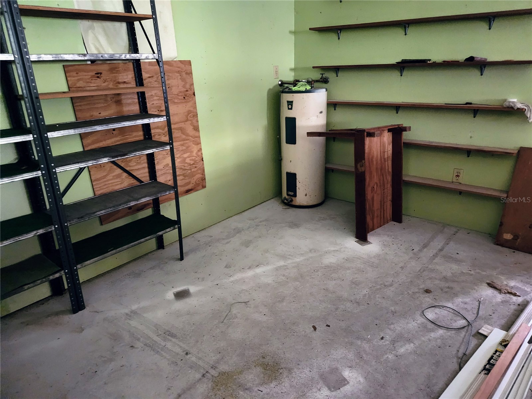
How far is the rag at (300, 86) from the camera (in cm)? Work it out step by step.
Edges: (289, 88), (311, 87)
True size ~ 19.9 cm
Apparent size = sqrt((311 - 289)**2 + (88 - 87)**2) = 22 px
Focal length ~ 350 px
Depth = focal length * true size / apparent size = 350 * 19.9 / 22 = 316.6 cm
